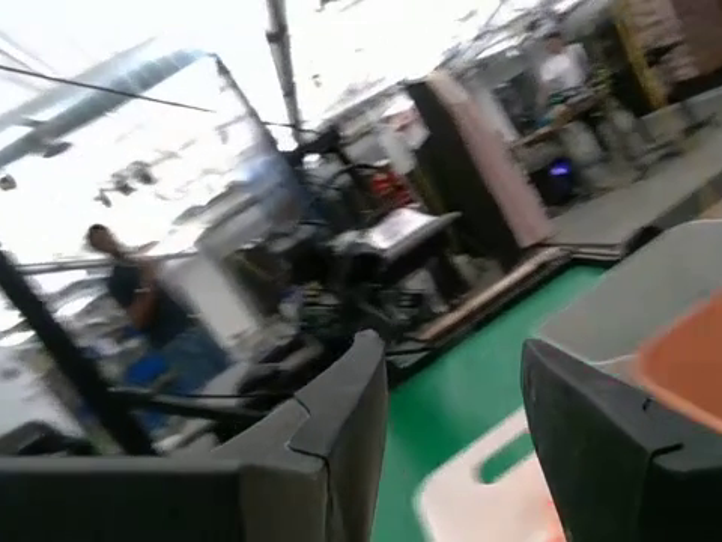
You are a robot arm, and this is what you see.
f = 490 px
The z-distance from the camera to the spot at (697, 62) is 3.74 m.
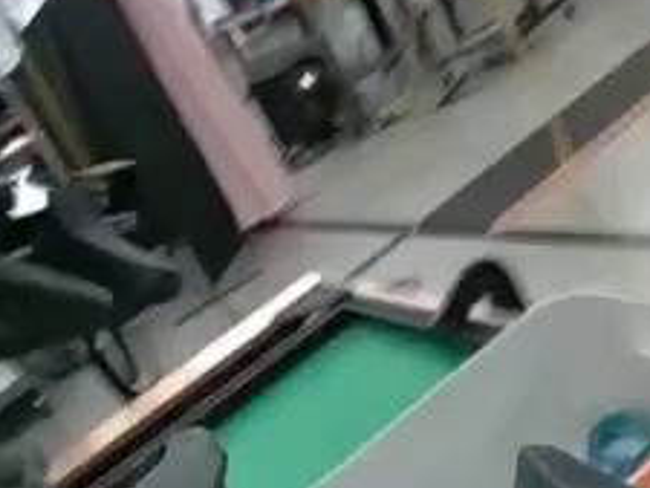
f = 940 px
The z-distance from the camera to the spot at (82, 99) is 3.48 m.
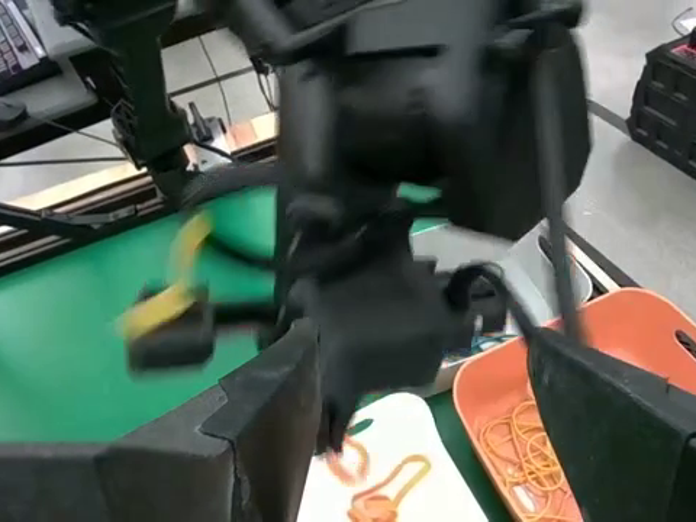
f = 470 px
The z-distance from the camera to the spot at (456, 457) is 0.40 m.
